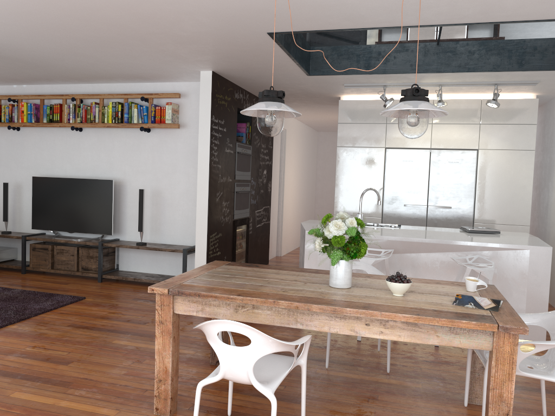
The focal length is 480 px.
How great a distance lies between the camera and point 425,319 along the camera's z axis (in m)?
2.24

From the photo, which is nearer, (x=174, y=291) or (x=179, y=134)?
(x=174, y=291)

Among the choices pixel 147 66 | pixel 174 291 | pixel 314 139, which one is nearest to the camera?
pixel 174 291

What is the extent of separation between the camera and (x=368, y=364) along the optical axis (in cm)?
358

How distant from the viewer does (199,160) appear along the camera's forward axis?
532 cm

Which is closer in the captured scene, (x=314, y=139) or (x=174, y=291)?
(x=174, y=291)

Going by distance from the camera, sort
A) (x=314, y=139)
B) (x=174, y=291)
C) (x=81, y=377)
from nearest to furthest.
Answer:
(x=174, y=291), (x=81, y=377), (x=314, y=139)

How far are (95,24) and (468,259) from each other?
3628mm

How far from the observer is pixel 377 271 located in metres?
3.83

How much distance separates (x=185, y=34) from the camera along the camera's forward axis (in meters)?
3.93

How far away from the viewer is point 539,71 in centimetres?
469

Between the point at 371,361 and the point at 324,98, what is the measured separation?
4.04 metres

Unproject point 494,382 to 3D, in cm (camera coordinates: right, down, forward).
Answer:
(100, 80, 221)

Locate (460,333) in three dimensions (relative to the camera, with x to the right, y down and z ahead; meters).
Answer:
(0.86, 0.59, 2.26)

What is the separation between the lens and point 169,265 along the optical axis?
6078 mm

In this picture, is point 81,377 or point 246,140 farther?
point 246,140

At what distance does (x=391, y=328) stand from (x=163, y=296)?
1231 mm

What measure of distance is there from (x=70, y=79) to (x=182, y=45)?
2.50 m

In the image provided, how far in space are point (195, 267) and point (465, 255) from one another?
9.30 ft

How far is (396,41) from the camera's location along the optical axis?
4.93 meters

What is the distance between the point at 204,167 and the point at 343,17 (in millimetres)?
2482

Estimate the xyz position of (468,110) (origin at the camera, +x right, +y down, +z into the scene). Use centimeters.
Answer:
(237, -121, 596)

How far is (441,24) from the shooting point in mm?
3448
